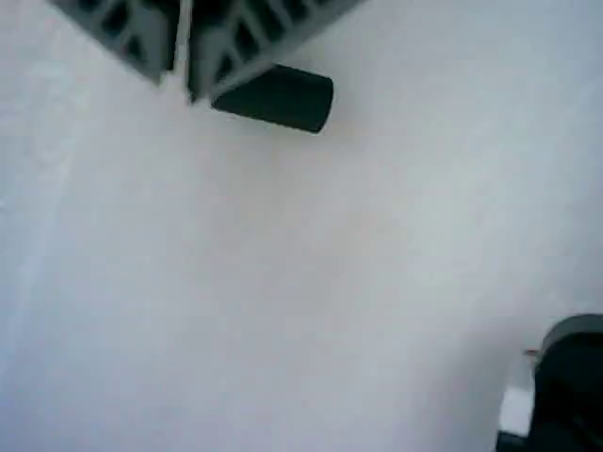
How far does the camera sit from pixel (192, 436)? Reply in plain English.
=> 0.266 m from the camera.
